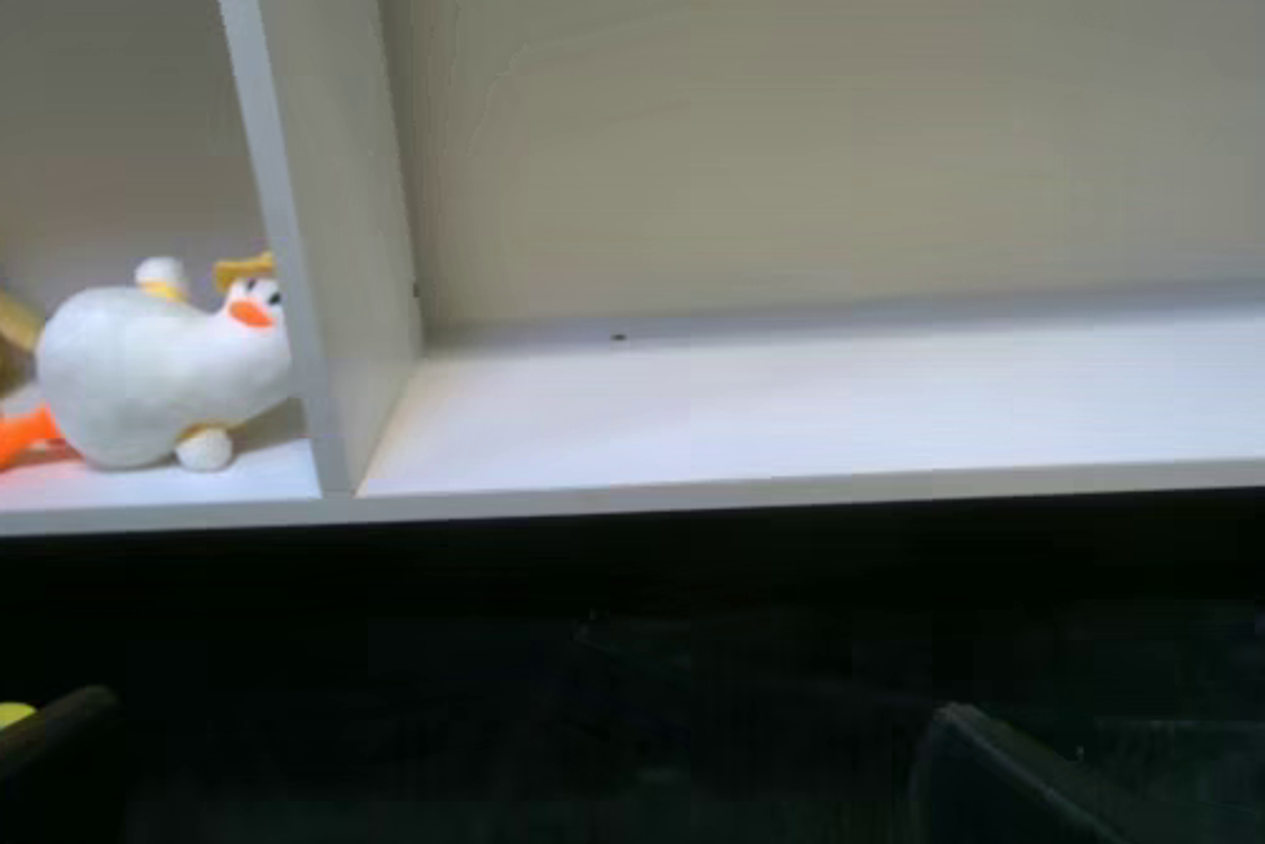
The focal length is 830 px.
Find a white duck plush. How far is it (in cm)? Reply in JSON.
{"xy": [162, 374], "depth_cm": 32.7}
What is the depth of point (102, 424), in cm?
33.5
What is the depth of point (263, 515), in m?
0.324
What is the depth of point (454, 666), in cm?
36.0
